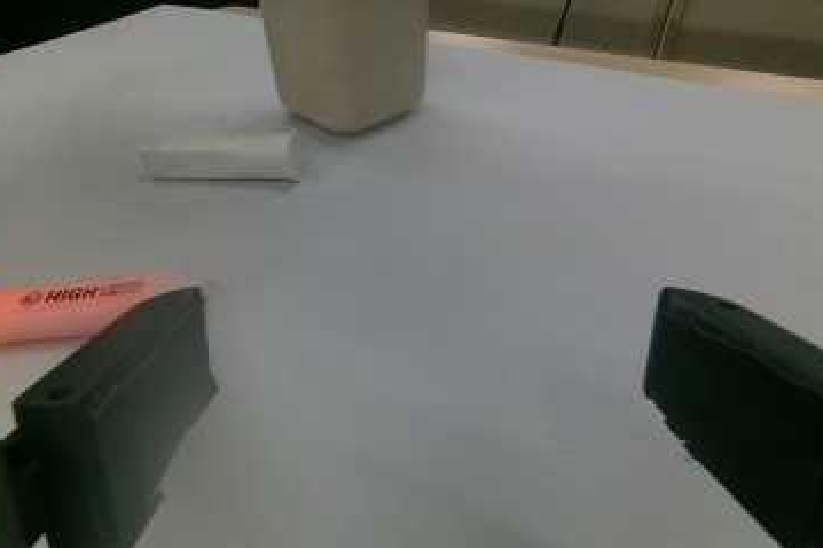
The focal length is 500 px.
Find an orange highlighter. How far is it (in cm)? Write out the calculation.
Position in the image: (24, 310)
Opposite edges: (33, 287), (37, 339)
Span in the image = sqrt((37 - 33)^2 + (339 - 287)^2) = 52 px
True span ≈ 2.1 cm
Distance from the camera = focal length * true span / span in the image = 500 * 2.1 / 52 = 20.2 cm
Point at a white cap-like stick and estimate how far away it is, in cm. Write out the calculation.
Position in the image: (223, 159)
Opposite edges: (140, 157), (301, 157)
Span in the image = 301 - 140 = 161 px
True span ≈ 9.2 cm
Distance from the camera = focal length * true span / span in the image = 500 * 9.2 / 161 = 28.6 cm
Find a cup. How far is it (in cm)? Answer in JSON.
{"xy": [347, 63], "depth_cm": 27.6}
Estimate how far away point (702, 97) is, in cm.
32.9
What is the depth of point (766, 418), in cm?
6.9
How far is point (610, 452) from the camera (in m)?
0.152
